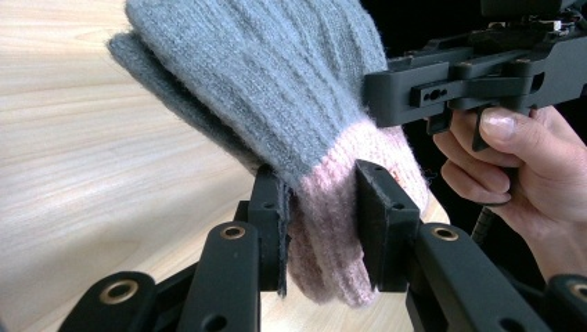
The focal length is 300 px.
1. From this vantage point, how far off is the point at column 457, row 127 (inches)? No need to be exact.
The camera is 7 inches from the point at column 457, row 127.
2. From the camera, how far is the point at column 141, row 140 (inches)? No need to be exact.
Somewhere near 10 inches.
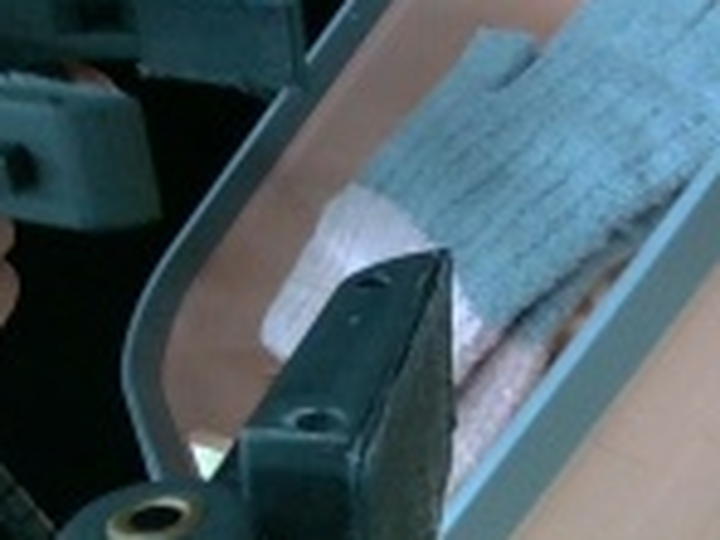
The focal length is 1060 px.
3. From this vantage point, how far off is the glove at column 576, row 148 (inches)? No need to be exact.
The camera is 10 inches from the glove at column 576, row 148.
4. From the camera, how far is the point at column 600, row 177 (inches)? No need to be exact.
Somewhere near 10 inches.
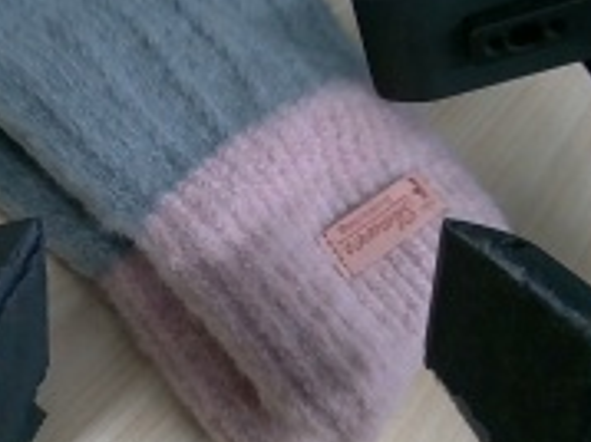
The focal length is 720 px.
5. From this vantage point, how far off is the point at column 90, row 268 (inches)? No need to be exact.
The camera is 5 inches from the point at column 90, row 268.
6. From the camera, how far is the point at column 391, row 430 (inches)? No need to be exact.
Somewhere near 7 inches.
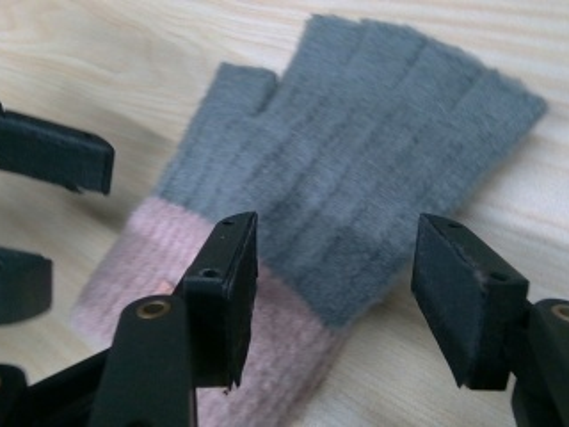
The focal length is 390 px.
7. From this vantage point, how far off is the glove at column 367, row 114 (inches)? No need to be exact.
The camera is 6 inches from the glove at column 367, row 114.
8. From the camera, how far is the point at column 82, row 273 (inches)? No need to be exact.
Somewhere near 7 inches.
